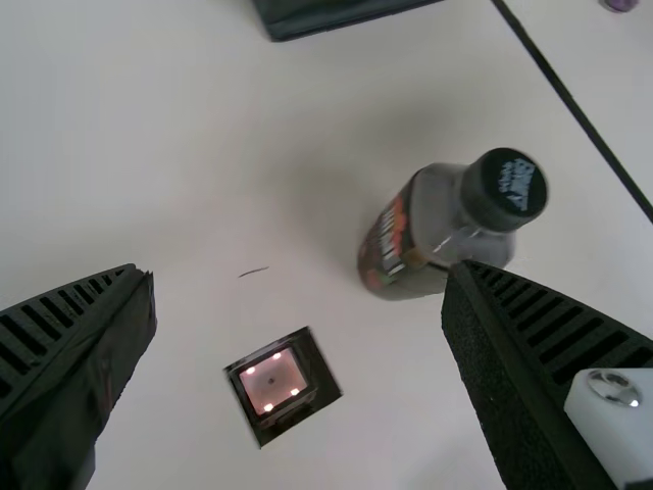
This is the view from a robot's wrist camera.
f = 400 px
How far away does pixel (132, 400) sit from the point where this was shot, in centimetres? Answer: Roughly 26.6 cm.
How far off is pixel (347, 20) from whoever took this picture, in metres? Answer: 0.400 m, roughly.
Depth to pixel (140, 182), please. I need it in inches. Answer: Somewhere near 12.3 in.
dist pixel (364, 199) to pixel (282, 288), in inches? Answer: Estimated: 4.2 in.
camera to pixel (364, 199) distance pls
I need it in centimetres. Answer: Estimated at 35.1 cm.
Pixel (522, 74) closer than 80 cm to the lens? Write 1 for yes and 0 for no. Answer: 1
